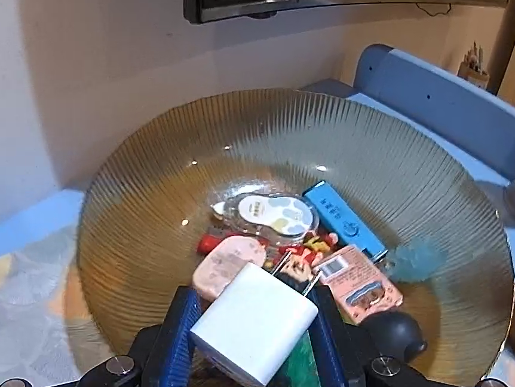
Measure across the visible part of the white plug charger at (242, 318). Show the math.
Actual size ~ 2.5 cm
Edge pixels: (215, 298), (289, 354)
Size in pixels = sqrt((289 - 215)**2 + (354 - 298)**2) = 93 px
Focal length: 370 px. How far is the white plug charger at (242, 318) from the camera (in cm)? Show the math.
Depth = focal length * actual size / size in pixels = 370 * 2.5 / 93 = 9.9 cm
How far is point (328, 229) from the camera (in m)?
0.275
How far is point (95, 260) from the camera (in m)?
0.180
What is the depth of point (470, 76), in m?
0.848
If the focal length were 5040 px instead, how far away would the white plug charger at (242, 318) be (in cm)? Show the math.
Depth = focal length * actual size / size in pixels = 5040 * 2.5 / 93 = 135.5 cm
